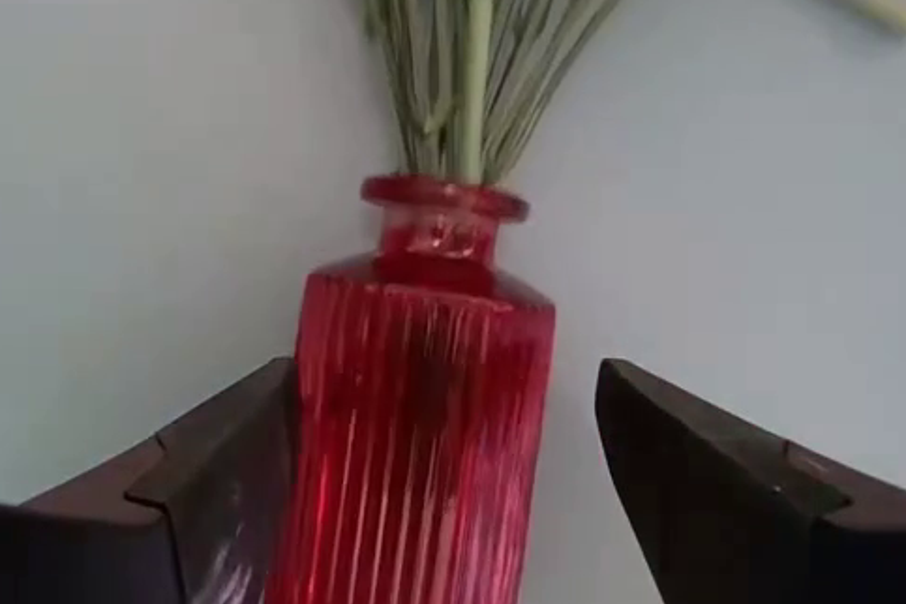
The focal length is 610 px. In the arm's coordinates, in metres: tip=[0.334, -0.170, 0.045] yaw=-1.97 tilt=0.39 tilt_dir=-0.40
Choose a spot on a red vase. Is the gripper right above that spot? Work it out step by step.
Red vase: pixel (428, 329)
Spot straight below the gripper: (454, 387)
Gap right in the picture: about -0.006 m
Gap up in the picture: about 0.011 m
Picture right, in the arm's axes = (cos(yaw), sin(yaw)) = (cos(-1.97), sin(-1.97)) = (-0.389, -0.921)
Picture up, in the arm's axes = (-sin(yaw), cos(yaw)) = (0.921, -0.389)
Move = gap right * picture right + gap up * picture up = -0.006 * (-0.389, -0.921) + 0.011 * (0.921, -0.389) = (0.012, 0.001) m
Target = tip + move = (0.334, -0.170) + (0.012, 0.001) = (0.346, -0.169) m
Length of the move = sqrt(0.012^2 + 0.001^2) = 0.012 m
Lined up (within 0.02 m)? 0.012 < 0.02, so yes
